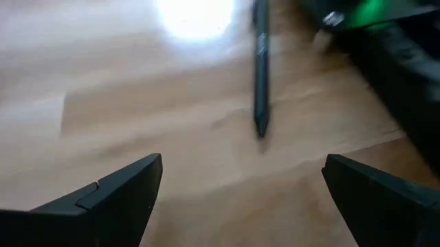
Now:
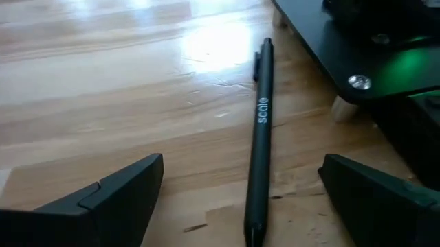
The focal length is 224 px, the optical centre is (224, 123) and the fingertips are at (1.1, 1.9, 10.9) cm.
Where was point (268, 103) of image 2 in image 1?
[265, 40]
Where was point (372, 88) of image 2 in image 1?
[343, 21]
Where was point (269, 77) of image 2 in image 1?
[266, 18]
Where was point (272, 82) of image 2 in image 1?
[267, 22]
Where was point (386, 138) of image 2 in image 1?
[353, 64]
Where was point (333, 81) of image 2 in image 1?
[315, 18]
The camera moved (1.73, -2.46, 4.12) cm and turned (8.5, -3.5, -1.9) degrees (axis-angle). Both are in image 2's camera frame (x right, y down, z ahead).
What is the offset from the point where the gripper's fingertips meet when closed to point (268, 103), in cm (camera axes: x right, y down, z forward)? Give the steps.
Same point in image 1: (265, 40)
Lens distortion: small
Corrected for the turn = (265, 40) rotated by (-8.5, 3.5, 1.9) degrees = (279, 77)
Shift in y = 77 − 103 = -26 px
Pixels from centre = 77 − 123 = -46 px
Depth = (focal length × move down − pixels from centre × move ahead) / shift = (224 × (-2.46) − (-46) × 4.12) / (-26) = (-551.04 − (-189.52)) / (-26) = -361.52 / (-26) = 13.9 cm
Right of the camera = (x − centre x) × depth / focal length = (268 − 224) × 13.9 / 224 = 2.7 cm
Down from the camera = (y − centre y) × depth / focal length = (103 − 123) × 13.9 / 224 = -1.2 cm
Offset = (right, down, depth) − fingertips = (2.7, -1.2, 13.9) − (1.1, 1.9, 10.9) = (1.6, -3.1, 3.0) cm
Is that point where the fingertips would close? no
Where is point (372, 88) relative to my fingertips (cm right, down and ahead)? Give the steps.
Same point in image 1: (343, 21)
Lens distortion: small
Corrected for the turn = (343, 21) rotated by (-8.5, 3.5, 1.9) degrees = (357, 60)
Shift in y = 60 − 88 = -28 px
Pixels from centre = 60 − 123 = -63 px
Depth = (focal length × move down − pixels from centre × move ahead) / shift = (224 × (-2.46) − (-63) × 4.12) / (-28) = (-551.04 − (-259.56)) / (-28) = -291.48 / (-28) = 10.4 cm
Right of the camera = (x − centre x) × depth / focal length = (372 − 224) × 10.4 / 224 = 6.9 cm
Down from the camera = (y − centre y) × depth / focal length = (88 − 123) × 10.4 / 224 = -1.6 cm
Offset = (right, down, depth) − fingertips = (6.9, -1.6, 10.4) − (1.1, 1.9, 10.9) = (5.8, -3.5, -0.5) cm
Is that point where the fingertips would close? no
